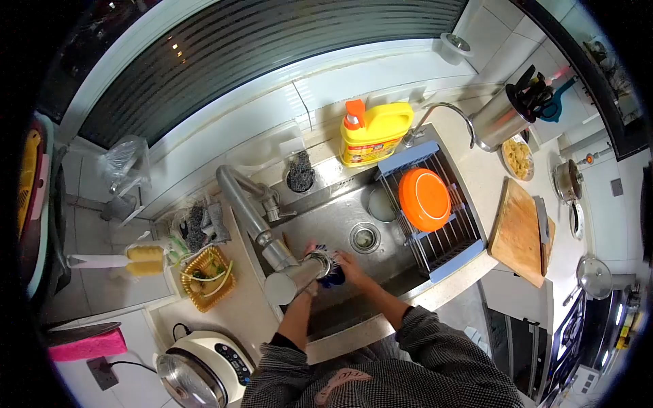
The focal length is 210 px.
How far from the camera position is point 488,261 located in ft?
1.76

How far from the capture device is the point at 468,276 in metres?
0.53

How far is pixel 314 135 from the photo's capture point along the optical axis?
0.53 meters

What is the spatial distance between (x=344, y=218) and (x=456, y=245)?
0.41 metres

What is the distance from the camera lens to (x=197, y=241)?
0.46 meters

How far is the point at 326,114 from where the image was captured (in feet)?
1.51

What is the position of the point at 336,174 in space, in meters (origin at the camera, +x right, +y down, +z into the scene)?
(-0.003, -0.114, 0.577)

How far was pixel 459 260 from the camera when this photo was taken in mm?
539

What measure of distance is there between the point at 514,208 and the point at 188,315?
1127 mm

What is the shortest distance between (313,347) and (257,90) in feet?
2.31

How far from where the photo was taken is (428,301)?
0.52 metres

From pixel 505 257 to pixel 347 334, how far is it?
0.56 m

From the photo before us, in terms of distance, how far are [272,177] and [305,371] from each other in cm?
49.4

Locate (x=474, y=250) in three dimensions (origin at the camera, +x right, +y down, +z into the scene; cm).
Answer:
(42.6, 11.2, 54.4)

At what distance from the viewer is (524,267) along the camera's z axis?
20.29 inches

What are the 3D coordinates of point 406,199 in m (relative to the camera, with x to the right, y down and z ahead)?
(0.182, -0.042, 0.539)

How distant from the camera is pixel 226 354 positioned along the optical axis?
17.22 inches
